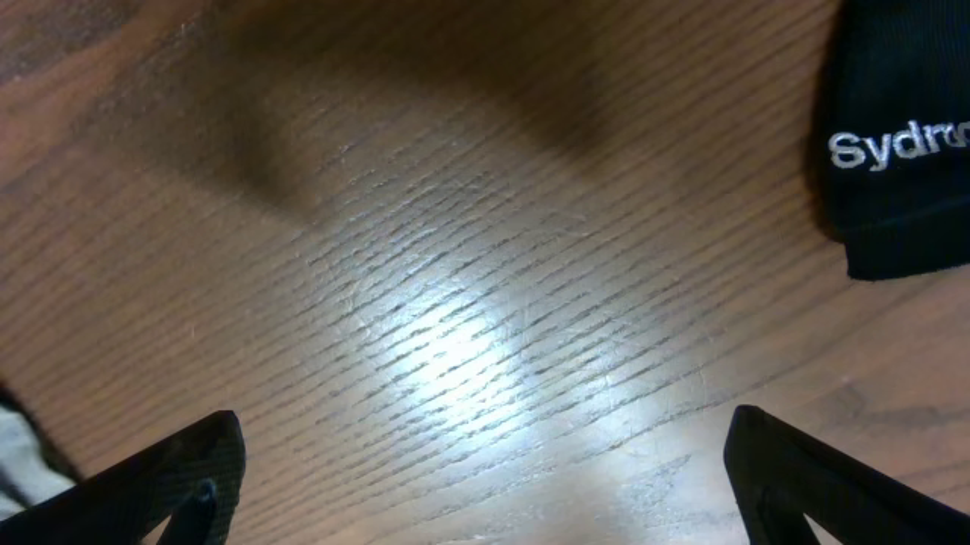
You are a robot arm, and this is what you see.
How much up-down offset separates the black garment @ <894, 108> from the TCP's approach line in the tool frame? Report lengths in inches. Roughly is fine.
2 up
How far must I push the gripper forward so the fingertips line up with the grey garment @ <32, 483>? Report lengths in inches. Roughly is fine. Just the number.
2
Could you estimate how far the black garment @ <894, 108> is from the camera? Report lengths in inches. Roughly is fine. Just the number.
5
